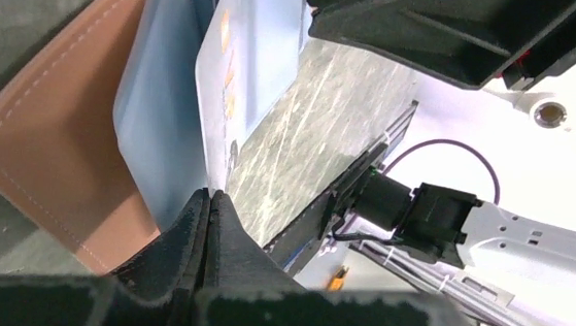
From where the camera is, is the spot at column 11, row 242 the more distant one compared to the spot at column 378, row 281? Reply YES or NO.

NO.

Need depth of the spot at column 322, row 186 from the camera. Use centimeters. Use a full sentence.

Seen from the camera, the spot at column 322, row 186 lies at a depth of 45.0 cm.

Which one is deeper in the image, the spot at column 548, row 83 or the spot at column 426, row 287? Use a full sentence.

In terms of distance to the camera, between the spot at column 426, row 287 and the spot at column 548, row 83 the larger belongs to the spot at column 426, row 287.

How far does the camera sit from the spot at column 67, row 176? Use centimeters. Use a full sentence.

The distance from the camera to the spot at column 67, row 176 is 11.2 cm.

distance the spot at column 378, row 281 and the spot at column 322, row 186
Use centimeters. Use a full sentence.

The straight-line distance between the spot at column 378, row 281 and the spot at column 322, row 186 is 71.0 cm.

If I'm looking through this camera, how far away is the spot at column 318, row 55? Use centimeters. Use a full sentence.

The picture puts the spot at column 318, row 55 at a depth of 26.9 cm.

